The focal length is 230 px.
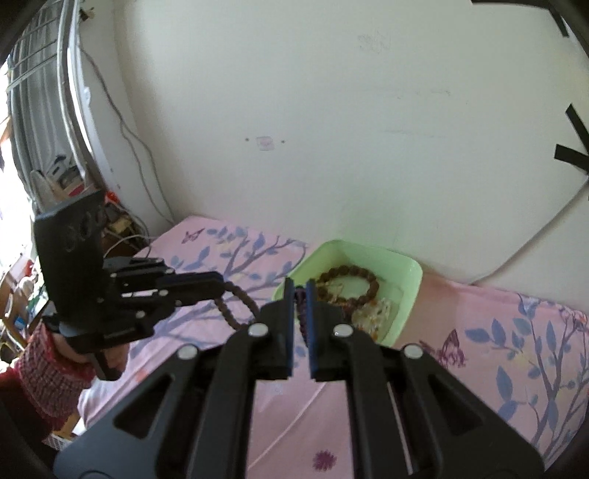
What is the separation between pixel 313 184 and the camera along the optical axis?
0.35m

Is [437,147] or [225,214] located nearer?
[437,147]

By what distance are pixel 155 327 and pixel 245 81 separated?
1.513 feet

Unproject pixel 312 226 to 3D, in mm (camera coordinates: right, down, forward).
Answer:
(26, -13, 416)

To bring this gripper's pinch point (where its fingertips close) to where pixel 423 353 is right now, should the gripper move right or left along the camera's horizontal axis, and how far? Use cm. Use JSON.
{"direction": "right", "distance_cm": 4.4}

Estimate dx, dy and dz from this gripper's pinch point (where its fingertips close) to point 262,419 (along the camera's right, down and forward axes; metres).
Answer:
(-0.045, 0.191, 0.076)

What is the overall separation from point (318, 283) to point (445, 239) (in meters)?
0.21

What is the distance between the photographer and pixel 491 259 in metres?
0.24

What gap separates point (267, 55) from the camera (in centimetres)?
24.8

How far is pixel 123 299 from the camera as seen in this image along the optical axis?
13.1cm

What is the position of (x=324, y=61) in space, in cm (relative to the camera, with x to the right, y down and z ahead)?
(3.2, -21.0, 21.9)

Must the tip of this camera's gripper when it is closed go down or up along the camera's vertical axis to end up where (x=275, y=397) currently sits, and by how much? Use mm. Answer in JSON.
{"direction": "down", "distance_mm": 170}

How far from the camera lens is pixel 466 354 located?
210 mm

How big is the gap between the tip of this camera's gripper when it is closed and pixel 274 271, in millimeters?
298

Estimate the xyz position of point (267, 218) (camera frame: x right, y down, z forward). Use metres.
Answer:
(-0.066, -0.031, 0.481)

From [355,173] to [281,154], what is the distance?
0.416 feet

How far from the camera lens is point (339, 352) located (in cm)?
7.2

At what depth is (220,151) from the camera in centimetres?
42.7

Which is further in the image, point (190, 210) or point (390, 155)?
point (190, 210)

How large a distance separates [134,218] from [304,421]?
82.1 cm

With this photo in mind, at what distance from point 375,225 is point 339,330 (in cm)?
27.9

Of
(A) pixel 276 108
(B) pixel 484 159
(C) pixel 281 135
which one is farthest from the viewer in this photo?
(C) pixel 281 135

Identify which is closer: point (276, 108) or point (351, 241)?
point (276, 108)

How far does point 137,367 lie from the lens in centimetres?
27.1

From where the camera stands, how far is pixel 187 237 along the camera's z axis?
0.58 metres

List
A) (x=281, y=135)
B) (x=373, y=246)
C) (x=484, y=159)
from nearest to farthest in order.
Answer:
1. (x=484, y=159)
2. (x=281, y=135)
3. (x=373, y=246)

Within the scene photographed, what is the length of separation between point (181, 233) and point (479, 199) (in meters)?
0.69
